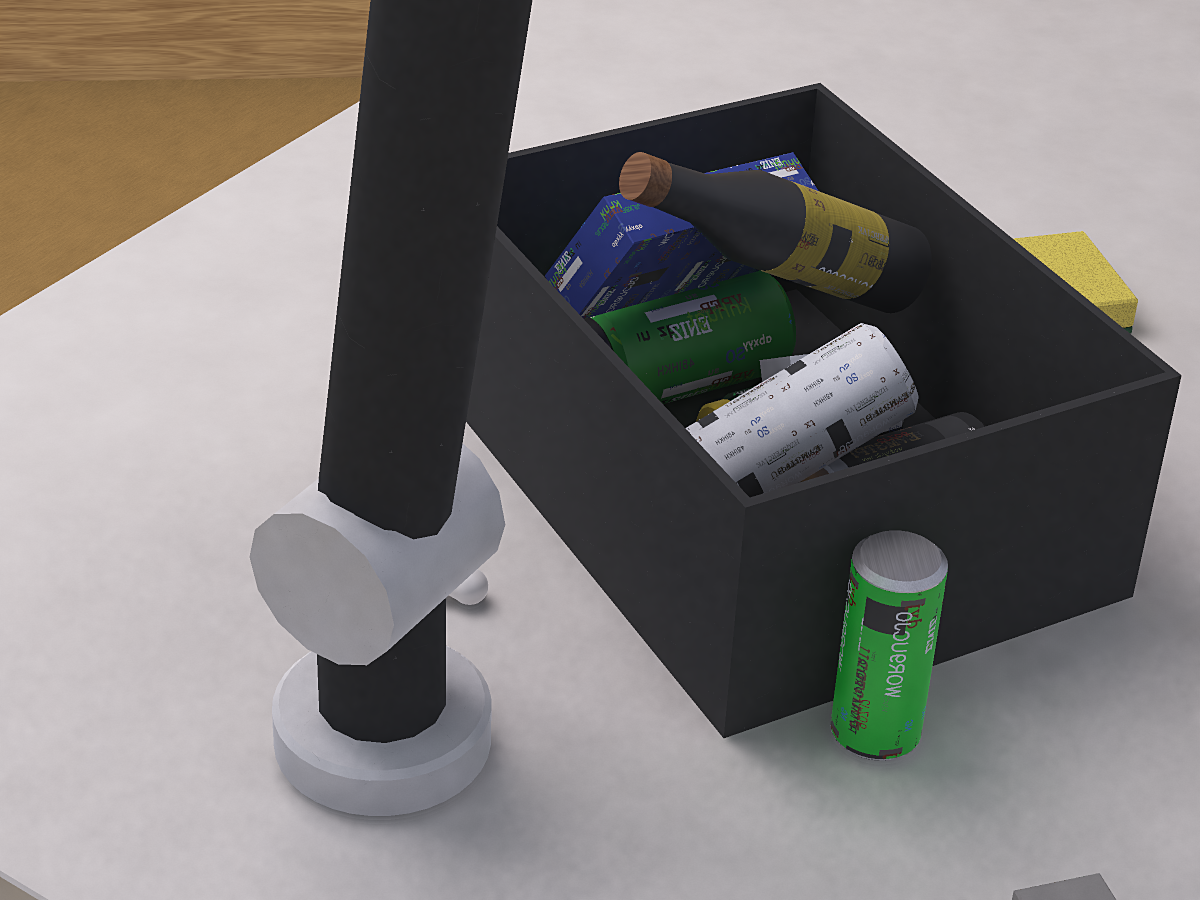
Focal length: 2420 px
depth to the can at (888, 644) - 1.34 metres.
depth to the bottle at (789, 230) - 1.52 metres.
depth to the jar at (702, 335) - 1.64 metres.
